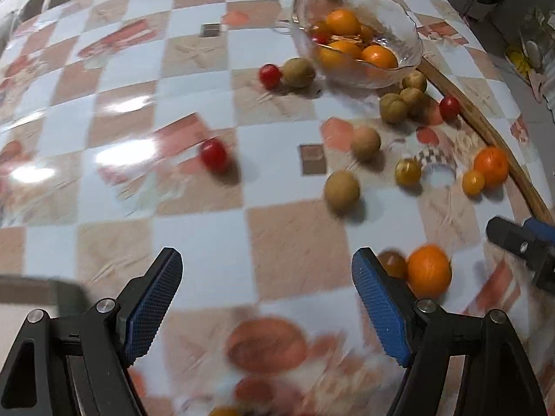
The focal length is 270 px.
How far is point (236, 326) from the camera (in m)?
0.151
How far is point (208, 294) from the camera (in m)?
0.157
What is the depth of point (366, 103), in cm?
22.0
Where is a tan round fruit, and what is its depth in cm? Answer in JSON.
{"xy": [364, 138], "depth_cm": 18.3}
